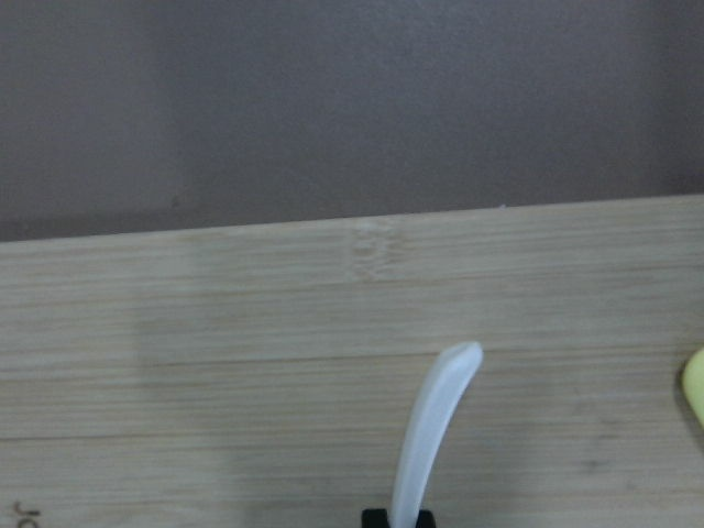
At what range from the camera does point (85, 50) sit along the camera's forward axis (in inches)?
6.68

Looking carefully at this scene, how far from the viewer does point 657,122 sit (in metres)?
0.158

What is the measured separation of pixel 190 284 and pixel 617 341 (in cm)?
12.8

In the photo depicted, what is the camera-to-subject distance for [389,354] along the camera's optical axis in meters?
0.153

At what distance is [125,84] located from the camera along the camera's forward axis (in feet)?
0.555

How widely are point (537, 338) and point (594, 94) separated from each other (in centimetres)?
7.9

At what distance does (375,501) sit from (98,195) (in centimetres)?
13.5

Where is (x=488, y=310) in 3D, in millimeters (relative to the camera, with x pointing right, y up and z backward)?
(40, -14, -150)

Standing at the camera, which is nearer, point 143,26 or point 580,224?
point 580,224

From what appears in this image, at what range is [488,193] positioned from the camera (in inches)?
6.41

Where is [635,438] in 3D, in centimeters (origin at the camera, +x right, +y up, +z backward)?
(8.3, -5.2, -15.0)

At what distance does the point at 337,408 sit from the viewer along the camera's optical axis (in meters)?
0.156

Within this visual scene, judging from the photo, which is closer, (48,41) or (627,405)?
(627,405)

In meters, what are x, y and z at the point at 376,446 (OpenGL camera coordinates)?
(0.007, -0.056, -0.156)

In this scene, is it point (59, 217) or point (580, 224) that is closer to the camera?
point (580, 224)

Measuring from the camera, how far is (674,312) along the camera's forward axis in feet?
0.481

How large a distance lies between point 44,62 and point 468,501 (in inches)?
7.80

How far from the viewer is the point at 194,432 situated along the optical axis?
0.160 metres

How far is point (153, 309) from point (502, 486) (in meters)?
0.120

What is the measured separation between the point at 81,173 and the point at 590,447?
0.185 metres

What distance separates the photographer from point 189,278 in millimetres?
156
